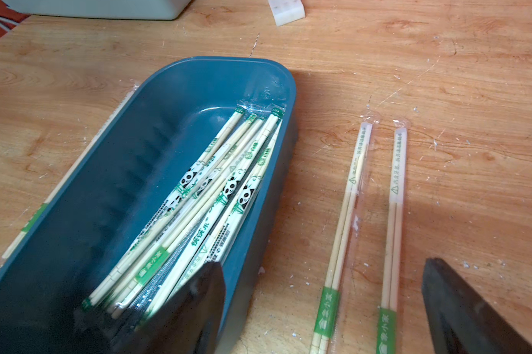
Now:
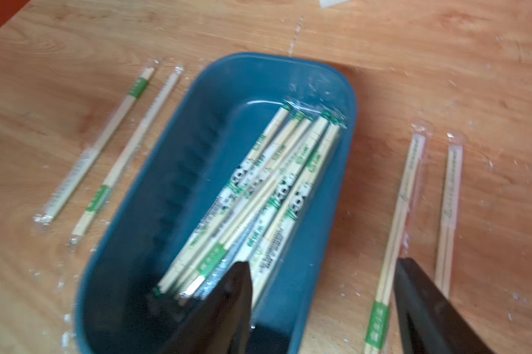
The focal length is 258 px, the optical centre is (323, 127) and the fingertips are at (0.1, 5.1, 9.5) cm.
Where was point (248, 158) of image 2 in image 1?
[199, 160]
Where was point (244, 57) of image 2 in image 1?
[193, 61]
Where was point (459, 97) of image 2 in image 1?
[403, 88]
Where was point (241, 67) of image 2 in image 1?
[192, 73]
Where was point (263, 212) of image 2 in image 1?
[210, 210]
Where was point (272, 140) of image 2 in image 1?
[224, 141]
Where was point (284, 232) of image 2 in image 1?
[231, 227]
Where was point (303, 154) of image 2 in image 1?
[253, 149]
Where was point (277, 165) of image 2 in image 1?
[228, 164]
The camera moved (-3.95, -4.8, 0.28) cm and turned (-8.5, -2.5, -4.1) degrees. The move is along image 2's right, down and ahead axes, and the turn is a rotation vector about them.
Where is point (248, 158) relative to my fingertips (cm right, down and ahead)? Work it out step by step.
In image 1: (199, 160)
Lens distortion: small
Corrected for the turn = (199, 160) rotated by (8.5, 2.5, 4.1) degrees = (213, 113)
Parallax in y = 113 - 158 = -45 px
Pixels from centre = 113 - 127 = -14 px
Depth = (focal length * move down - pixels from centre * move ahead) / parallax = (258 * (-4.8) - (-14) * 0.28) / (-45) = (-1238.4 - (-3.92)) / (-45) = -1234.48 / (-45) = 27.4 cm
Right of the camera ≈ -8.0 cm
Down from the camera ≈ 3.0 cm
Offset = (right, down, depth) - fingertips = (-8.0, 3.0, 27.4) - (0.1, 5.1, 9.5) = (-8.1, -2.1, 17.9) cm
Would closing now pinch that exact spot? no
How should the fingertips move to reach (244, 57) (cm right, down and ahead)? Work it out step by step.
In image 1: (193, 61)
Lens distortion: small
Corrected for the turn = (193, 61) rotated by (8.5, 2.5, 4.1) degrees = (207, 11)
Parallax in y = 11 - 57 = -46 px
Pixels from centre = 11 - 127 = -116 px
Depth = (focal length * move down - pixels from centre * move ahead) / parallax = (258 * (-4.8) - (-116) * 0.28) / (-46) = (-1238.4 - (-32.48)) / (-46) = -1205.92 / (-46) = 26.2 cm
Right of the camera ≈ -8.1 cm
Down from the camera ≈ -6.6 cm
Offset = (right, down, depth) - fingertips = (-8.1, -6.6, 26.2) - (0.1, 5.1, 9.5) = (-8.2, -11.7, 16.7) cm
Would closing now pinch that exact spot? no
